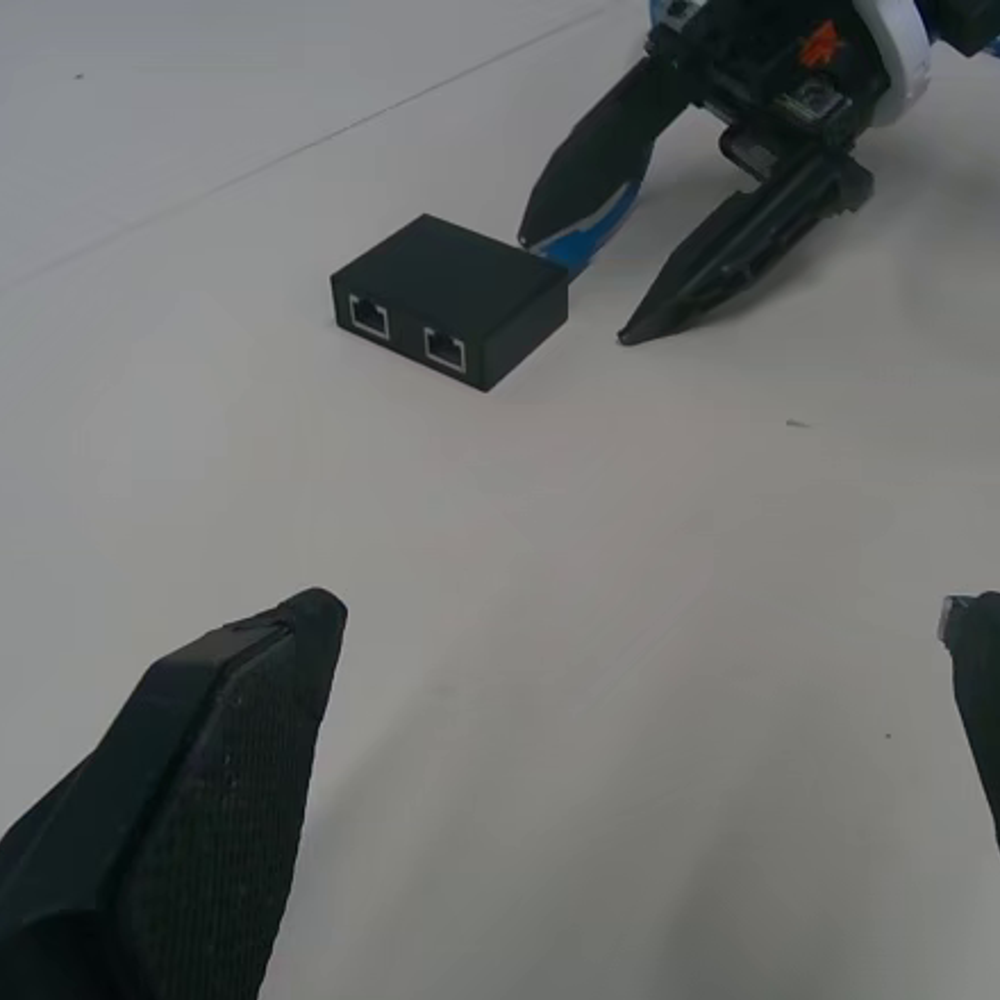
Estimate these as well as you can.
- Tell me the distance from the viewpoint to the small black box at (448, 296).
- 0.246 meters.
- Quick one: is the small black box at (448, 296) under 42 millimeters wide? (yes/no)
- no
